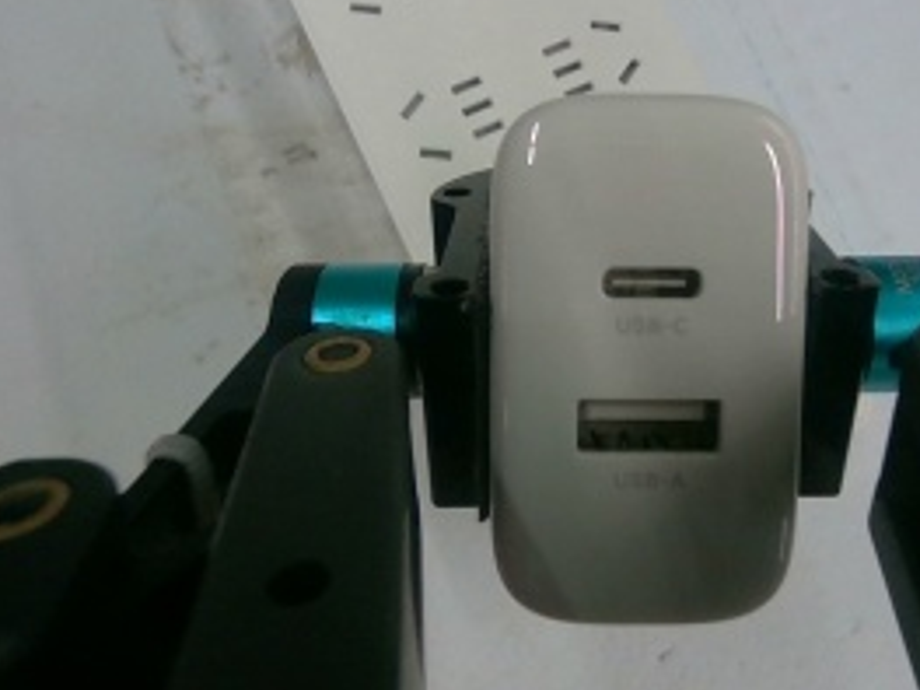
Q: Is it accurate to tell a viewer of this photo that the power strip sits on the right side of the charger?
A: no
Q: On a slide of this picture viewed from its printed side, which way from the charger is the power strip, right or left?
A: left
